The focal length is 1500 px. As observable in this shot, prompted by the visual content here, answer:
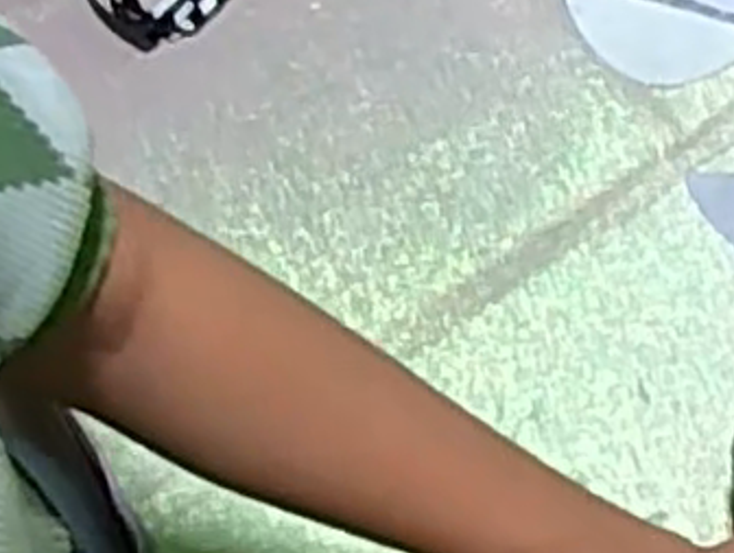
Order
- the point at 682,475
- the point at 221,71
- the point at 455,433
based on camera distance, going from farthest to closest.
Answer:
the point at 221,71, the point at 682,475, the point at 455,433

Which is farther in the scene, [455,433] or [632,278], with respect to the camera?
[632,278]

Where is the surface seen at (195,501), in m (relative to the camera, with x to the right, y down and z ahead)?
(-0.078, 0.102, 0.706)

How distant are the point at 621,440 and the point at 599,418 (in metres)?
0.014

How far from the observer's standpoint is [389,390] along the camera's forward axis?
0.461 metres

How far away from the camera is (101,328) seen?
1.388 ft

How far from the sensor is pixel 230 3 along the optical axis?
2.565 ft

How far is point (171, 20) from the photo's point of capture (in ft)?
2.539

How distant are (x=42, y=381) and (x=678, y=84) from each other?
42.6cm

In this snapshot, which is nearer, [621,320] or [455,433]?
[455,433]

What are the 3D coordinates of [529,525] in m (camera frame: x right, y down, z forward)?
(0.051, 0.077, 0.472)

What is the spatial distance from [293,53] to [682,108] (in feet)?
0.663

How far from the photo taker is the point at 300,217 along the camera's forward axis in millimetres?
744

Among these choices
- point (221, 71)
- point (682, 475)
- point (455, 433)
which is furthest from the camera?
point (221, 71)

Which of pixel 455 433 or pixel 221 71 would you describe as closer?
pixel 455 433

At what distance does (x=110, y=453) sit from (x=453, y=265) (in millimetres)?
184

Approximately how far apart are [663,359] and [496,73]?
0.551ft

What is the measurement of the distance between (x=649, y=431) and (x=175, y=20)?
1.041ft

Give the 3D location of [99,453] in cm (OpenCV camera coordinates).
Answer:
(-12.2, 8.0, 70.7)

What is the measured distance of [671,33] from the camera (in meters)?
0.761

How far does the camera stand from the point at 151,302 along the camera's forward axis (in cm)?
42.1

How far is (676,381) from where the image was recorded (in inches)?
27.79

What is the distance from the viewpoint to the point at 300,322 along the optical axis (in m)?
0.452
